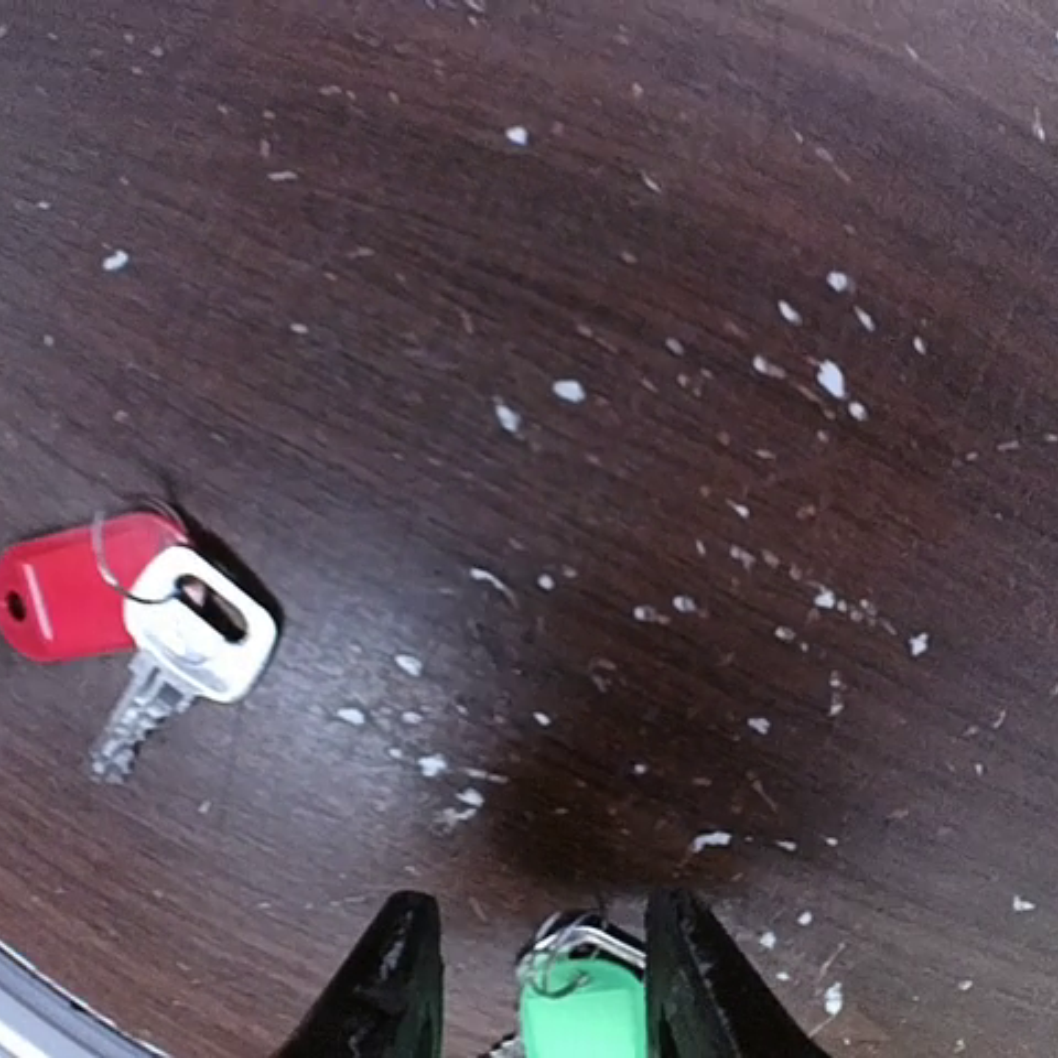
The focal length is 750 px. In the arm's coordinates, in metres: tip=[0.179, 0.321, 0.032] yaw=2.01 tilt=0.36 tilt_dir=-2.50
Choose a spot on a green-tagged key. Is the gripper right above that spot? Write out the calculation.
Green-tagged key: pixel (587, 1019)
Where the gripper would land: (552, 850)
Offset right in the picture ≈ 0.006 m
Offset up in the picture ≈ -0.033 m
Picture right, in the arm's axes = (cos(yaw), sin(yaw)) = (cos(2.01), sin(2.01)) = (-0.425, 0.905)
Picture up, in the arm's axes = (-sin(yaw), cos(yaw)) = (-0.905, -0.425)
Move = offset right × picture right + offset up × picture up = 0.006 × (-0.425, 0.905) + (-0.033) × (-0.905, -0.425) = (0.027, 0.019) m
New position = tip + move = (0.179, 0.321) + (0.027, 0.019) = (0.206, 0.340) m
Length of the move = √(0.027² + 0.019²) = 0.033 m
Lined up (within 0.02 m)? 0.033 ≥ 0.02, so no
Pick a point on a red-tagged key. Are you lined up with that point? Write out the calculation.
Red-tagged key: pixel (91, 591)
Where the gripper would land: (552, 850)
Offset right in the picture ≈ -0.078 m
Offset up in the picture ≈ 0.043 m
Picture right, in the arm's axes = (cos(yaw), sin(yaw)) = (cos(2.01), sin(2.01)) = (-0.425, 0.905)
Picture up, in the arm's axes = (-sin(yaw), cos(yaw)) = (-0.905, -0.425)
Move = offset right × picture right + offset up × picture up = -0.078 × (-0.425, 0.905) + 0.043 × (-0.905, -0.425) = (-0.006, -0.089) m
New position = tip + move = (0.179, 0.321) + (-0.006, -0.089) = (0.173, 0.232) m
Length of the move = √((-0.006)² + (-0.089)²) = 0.089 m
Lined up (within 0.02 m)? 0.089 ≥ 0.02, so no
